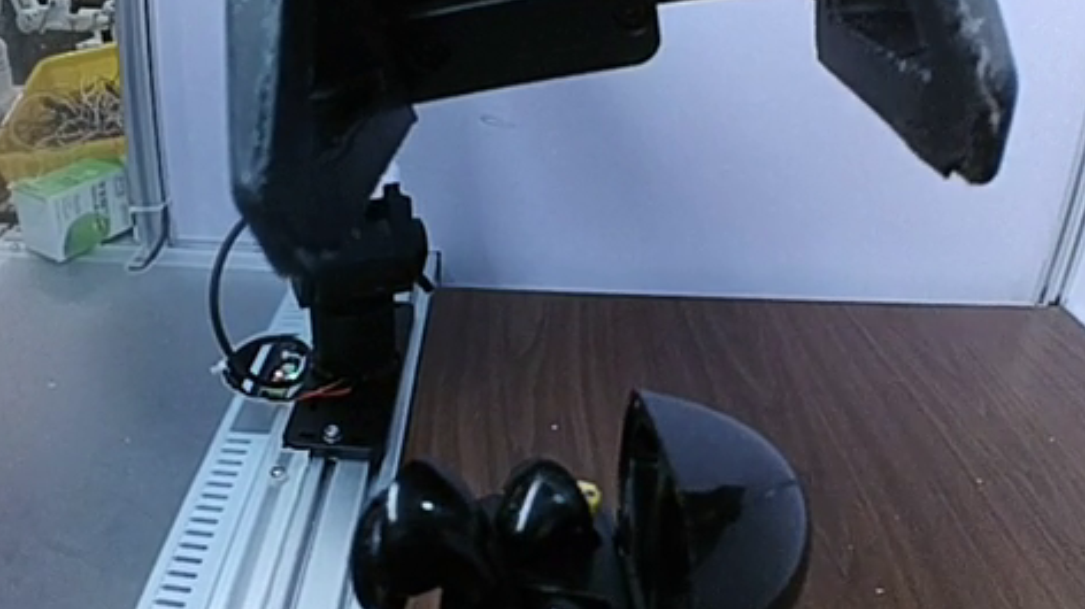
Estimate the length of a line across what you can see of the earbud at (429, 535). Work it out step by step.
Physical size ≈ 1.4 cm
Edges: (352, 553), (485, 523)
Size in pixels = √((485 − 352)² + (553 − 523)²) = 136 px
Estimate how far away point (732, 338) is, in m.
0.660
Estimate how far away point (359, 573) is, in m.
0.074
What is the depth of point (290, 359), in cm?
58.0
